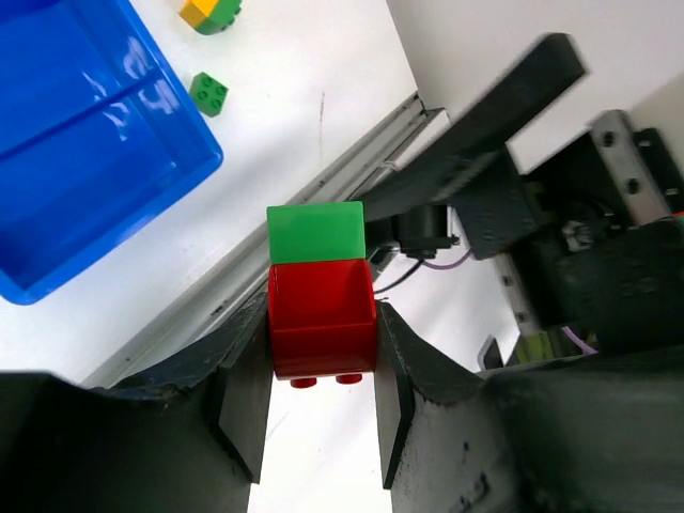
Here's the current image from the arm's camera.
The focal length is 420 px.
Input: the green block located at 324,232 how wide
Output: Roughly 0.7 in.
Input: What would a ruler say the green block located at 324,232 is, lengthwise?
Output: Probably 1.2 in.
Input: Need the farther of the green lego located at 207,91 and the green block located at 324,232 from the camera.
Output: It would be the green lego.
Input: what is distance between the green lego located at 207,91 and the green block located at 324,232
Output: Roughly 14.4 in.
